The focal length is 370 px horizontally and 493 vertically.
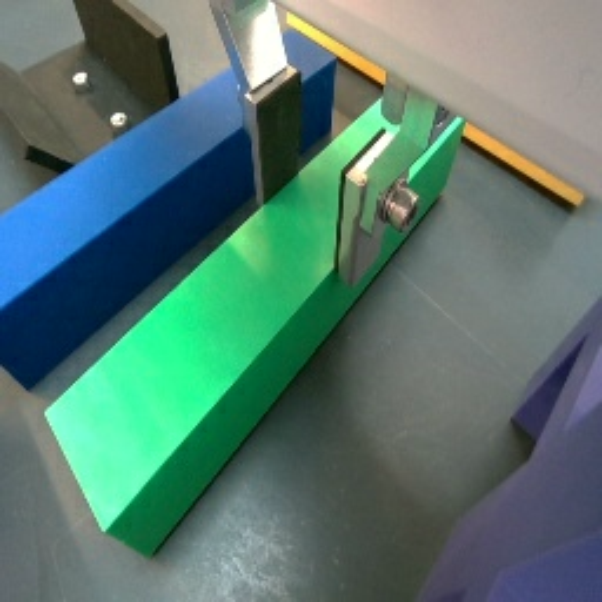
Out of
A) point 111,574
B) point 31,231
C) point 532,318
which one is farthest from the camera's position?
point 532,318

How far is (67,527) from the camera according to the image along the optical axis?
13.4cm

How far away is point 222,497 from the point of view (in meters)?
0.14

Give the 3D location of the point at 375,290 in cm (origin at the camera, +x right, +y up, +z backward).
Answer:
(4.0, 0.4, -18.2)

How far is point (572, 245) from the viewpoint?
196mm

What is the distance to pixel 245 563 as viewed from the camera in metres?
0.13

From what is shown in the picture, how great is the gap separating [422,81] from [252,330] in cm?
9.0

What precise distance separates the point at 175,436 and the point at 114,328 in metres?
0.07

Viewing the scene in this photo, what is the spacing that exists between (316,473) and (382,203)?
0.264 feet

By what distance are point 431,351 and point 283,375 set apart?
0.07 metres

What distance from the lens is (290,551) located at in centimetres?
13.1

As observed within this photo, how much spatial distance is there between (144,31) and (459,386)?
0.696 feet

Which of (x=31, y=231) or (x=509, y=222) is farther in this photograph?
(x=509, y=222)

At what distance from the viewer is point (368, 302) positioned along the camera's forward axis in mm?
179

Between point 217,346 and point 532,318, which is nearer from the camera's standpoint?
point 217,346

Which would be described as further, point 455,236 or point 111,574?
point 455,236

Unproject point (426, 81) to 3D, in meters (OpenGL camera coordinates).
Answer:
(0.025, 0.031, -0.068)

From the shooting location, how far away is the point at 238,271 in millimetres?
151

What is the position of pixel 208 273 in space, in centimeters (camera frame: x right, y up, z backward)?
(-3.5, 0.8, -15.0)

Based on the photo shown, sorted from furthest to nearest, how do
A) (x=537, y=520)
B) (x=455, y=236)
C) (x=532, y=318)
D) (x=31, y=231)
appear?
1. (x=455, y=236)
2. (x=532, y=318)
3. (x=31, y=231)
4. (x=537, y=520)

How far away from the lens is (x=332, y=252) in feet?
0.51

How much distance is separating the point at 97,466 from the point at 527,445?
6.34 inches

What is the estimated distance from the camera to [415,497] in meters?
0.14
